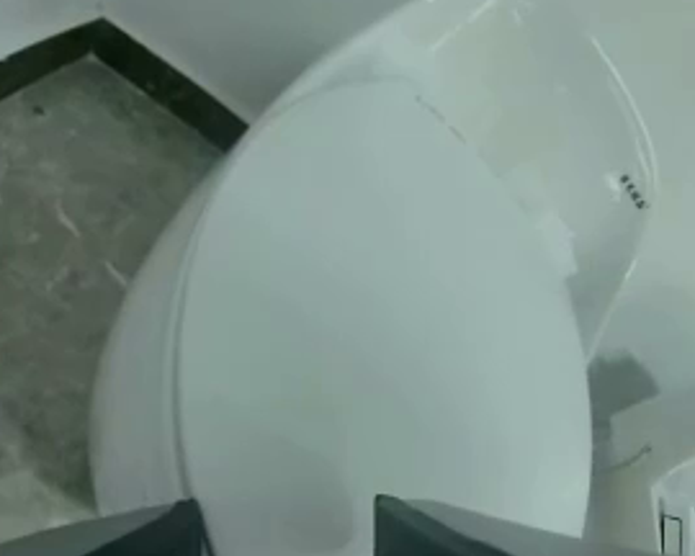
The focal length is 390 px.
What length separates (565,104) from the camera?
0.383 m

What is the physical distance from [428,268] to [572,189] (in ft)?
1.040

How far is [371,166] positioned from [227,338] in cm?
13.2

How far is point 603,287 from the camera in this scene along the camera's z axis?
16.82 inches

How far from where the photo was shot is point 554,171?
16.29 inches

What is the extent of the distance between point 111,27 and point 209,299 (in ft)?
2.768

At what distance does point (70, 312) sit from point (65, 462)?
20.4cm

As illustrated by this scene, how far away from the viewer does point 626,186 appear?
406 mm

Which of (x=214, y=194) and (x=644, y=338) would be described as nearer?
(x=214, y=194)

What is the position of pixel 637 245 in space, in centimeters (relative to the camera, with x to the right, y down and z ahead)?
(34.3, -4.2, 42.1)

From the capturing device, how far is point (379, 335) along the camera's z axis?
162 mm

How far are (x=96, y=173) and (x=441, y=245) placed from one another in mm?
619

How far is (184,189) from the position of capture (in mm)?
693

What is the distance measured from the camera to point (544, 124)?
396mm

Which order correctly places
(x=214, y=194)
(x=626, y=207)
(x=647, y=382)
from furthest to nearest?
1. (x=647, y=382)
2. (x=626, y=207)
3. (x=214, y=194)

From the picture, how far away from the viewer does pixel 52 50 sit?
552 mm

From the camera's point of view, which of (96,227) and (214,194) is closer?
(214,194)

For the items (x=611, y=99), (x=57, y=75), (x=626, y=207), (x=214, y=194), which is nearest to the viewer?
(x=214, y=194)

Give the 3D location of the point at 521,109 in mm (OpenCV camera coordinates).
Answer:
(185, -178, 392)

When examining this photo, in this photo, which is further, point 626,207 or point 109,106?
point 109,106

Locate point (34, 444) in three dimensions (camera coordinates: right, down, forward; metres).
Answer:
(-0.368, 0.196, 0.349)

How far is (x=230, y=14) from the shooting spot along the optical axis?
2.019 feet

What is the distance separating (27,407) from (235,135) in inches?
25.31
